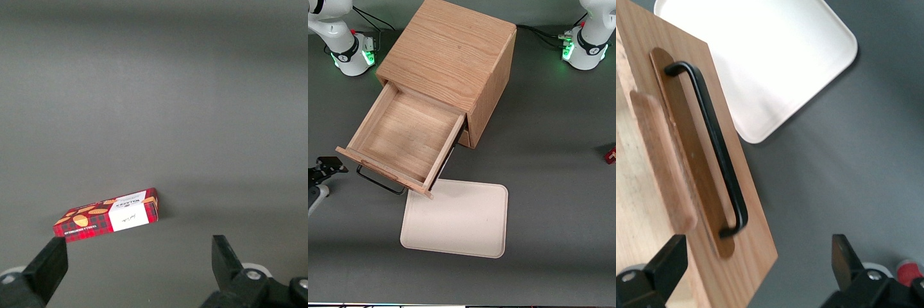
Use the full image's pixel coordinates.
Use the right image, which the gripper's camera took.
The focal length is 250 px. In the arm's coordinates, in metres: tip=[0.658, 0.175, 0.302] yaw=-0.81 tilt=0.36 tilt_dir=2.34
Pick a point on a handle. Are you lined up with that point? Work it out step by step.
Handle: pixel (720, 147)
Going straight down, the gripper lands at: (829, 160)
Error right in the picture ≈ -0.054 m
Error up in the picture ≈ 0.052 m
Picture right, in the arm's axes = (cos(yaw), sin(yaw)) = (cos(-0.81), sin(-0.81)) = (0.689, -0.724)
Picture up, in the arm's axes = (-sin(yaw), cos(yaw)) = (0.724, 0.689)
Move = error right × picture right + error up × picture up = -0.054 × (0.689, -0.724) + 0.052 × (0.724, 0.689) = (0.000, 0.075) m
New position = tip + move = (0.658, 0.175) + (0.000, 0.075) = (0.658, 0.250) m
Distance to move = √(0.000² + 0.075²) = 0.075 m
Lined up (within 0.02 m)? 0.075 ≥ 0.02, so no
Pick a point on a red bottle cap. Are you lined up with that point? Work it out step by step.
Red bottle cap: pixel (910, 270)
Going straight down, the gripper lands at: (829, 160)
Error right in the picture ≈ 0.139 m
Error up in the picture ≈ -0.177 m
Picture right, in the arm's axes = (cos(yaw), sin(yaw)) = (cos(-0.81), sin(-0.81)) = (0.689, -0.724)
Picture up, in the arm's axes = (-sin(yaw), cos(yaw)) = (0.724, 0.689)
Move = error right × picture right + error up × picture up = 0.139 × (0.689, -0.724) + (-0.177) × (0.724, 0.689) = (-0.032, -0.223) m
New position = tip + move = (0.658, 0.175) + (-0.032, -0.223) = (0.626, -0.048) m
Distance to move = √((-0.032)² + (-0.223)²) = 0.225 m
Lined up (within 0.02 m)? 0.225 ≥ 0.02, so no
